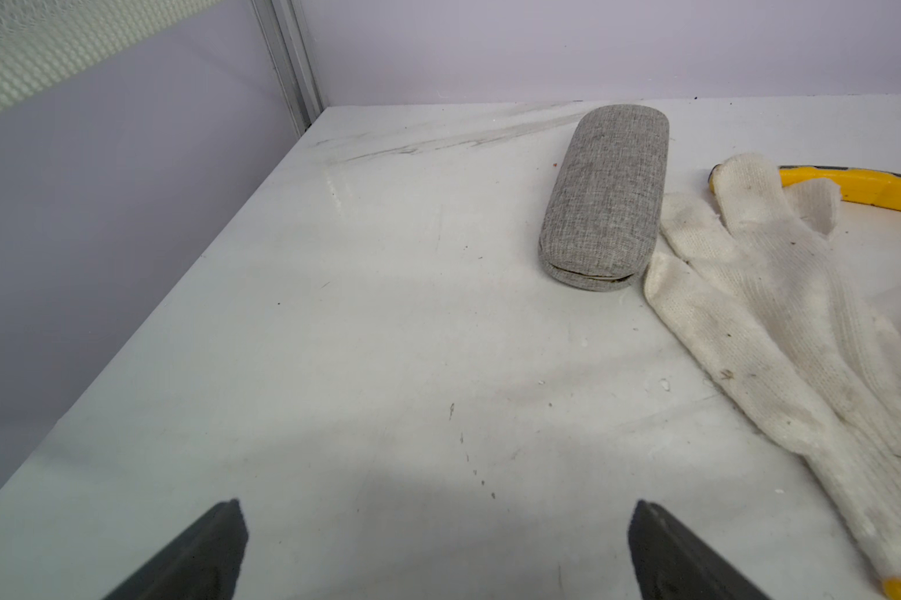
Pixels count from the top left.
- Which image direction, right or left, takes a centred tool toward the yellow-handled pliers located at (x=873, y=186)?
= right
- Moving sideways at a steady speed, the yellow-handled pliers located at (x=873, y=186) would exit the picture quickest by heading which way, left or right?
= right
- If fog creeps into the image from the bottom edge, which of the yellow-handled pliers located at (x=873, y=186) or the white glove located at (x=815, y=364) is swallowed first?
= the white glove
